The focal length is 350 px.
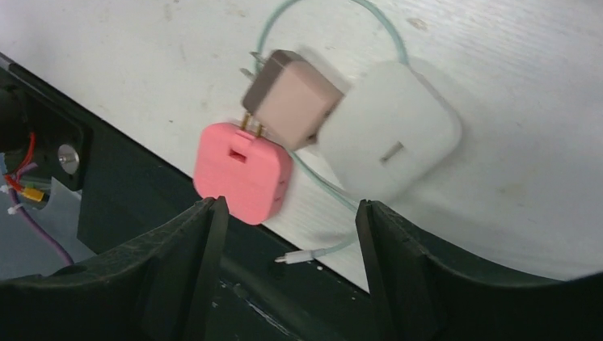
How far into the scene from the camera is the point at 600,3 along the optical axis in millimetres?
147

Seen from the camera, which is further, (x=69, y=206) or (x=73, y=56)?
(x=69, y=206)

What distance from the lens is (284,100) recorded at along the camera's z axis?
0.633 feet

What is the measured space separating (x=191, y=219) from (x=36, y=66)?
33.4 cm

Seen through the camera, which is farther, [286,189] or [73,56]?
[73,56]

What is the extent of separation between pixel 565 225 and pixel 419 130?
8.7cm

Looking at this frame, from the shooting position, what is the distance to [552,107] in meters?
0.162

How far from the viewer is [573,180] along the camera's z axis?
165mm

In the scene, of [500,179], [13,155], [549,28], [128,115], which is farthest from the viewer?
[13,155]

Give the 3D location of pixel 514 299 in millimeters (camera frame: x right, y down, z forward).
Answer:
(28, 17, 47)

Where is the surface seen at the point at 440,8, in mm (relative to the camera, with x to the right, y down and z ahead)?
(70, -81, 173)

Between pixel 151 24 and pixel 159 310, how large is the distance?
0.239 metres

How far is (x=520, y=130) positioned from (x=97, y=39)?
0.314 m

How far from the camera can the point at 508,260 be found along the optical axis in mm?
185

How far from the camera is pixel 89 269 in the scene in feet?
0.237

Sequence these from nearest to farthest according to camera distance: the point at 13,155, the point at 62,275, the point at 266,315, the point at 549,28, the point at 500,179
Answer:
the point at 62,275, the point at 549,28, the point at 500,179, the point at 266,315, the point at 13,155

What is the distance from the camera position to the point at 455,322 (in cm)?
6.3

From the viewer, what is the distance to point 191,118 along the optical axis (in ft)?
0.852

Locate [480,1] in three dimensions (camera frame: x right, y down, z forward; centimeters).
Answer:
(8.6, -8.1, 16.5)

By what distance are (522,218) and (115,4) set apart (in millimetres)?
314

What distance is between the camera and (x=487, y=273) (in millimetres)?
70

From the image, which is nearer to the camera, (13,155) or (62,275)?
(62,275)
